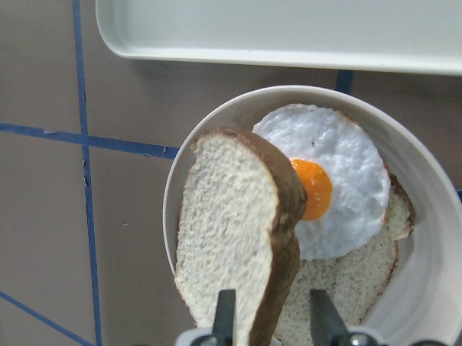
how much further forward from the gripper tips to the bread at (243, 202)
0.8 inches
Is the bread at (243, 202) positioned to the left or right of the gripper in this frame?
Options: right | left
left
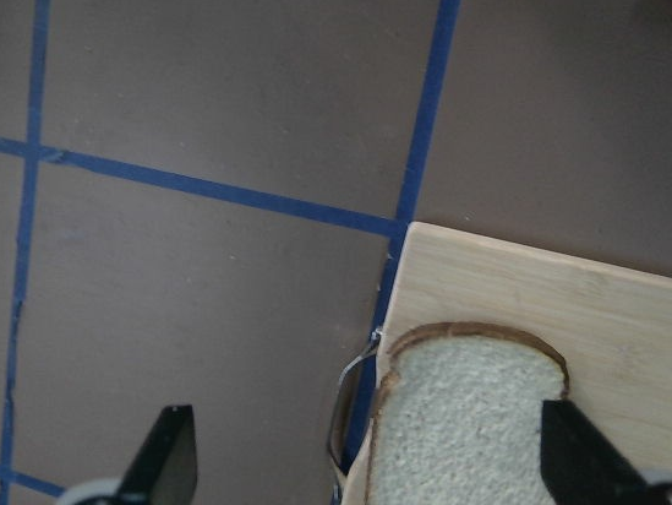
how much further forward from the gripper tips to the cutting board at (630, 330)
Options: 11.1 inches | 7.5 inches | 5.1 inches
5.1 inches
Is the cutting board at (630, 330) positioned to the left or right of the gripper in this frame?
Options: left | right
right
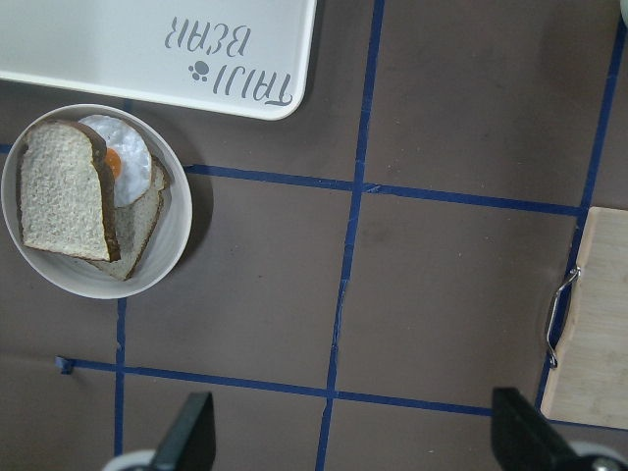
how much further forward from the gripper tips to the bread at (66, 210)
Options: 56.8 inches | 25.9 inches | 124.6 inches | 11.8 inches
11.8 inches
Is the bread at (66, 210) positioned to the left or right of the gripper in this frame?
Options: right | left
left
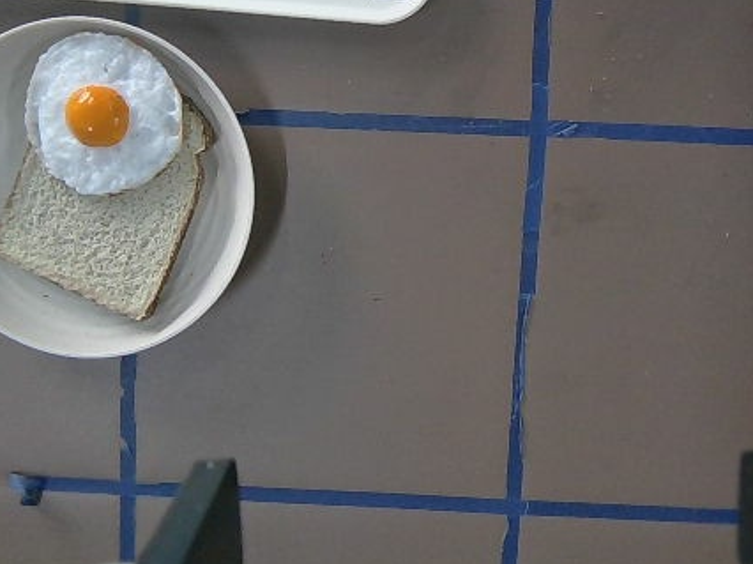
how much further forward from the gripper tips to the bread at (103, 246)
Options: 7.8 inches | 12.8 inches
12.8 inches
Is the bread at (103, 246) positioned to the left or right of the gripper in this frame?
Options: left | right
left
